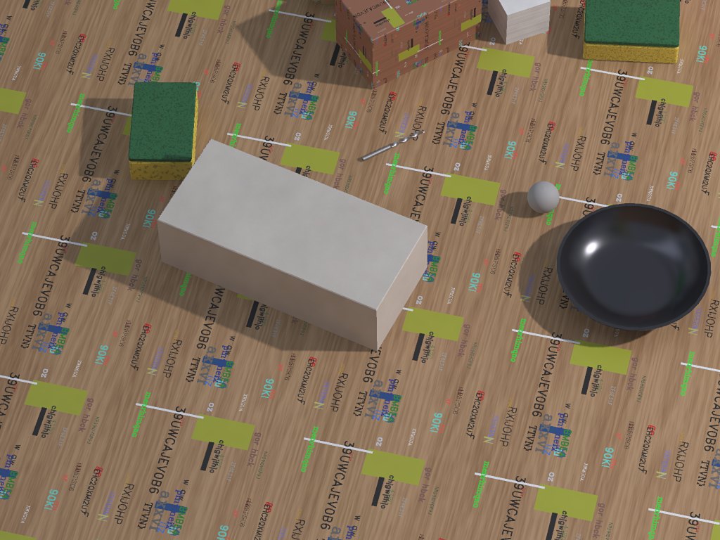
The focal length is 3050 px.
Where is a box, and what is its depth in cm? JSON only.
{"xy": [293, 244], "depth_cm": 273.9}
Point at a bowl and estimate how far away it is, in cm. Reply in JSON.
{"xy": [633, 266], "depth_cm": 279.8}
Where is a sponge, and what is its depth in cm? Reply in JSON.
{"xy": [632, 30], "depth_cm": 292.0}
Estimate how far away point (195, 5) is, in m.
2.98
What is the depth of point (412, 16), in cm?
287.7
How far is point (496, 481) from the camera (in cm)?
267.6
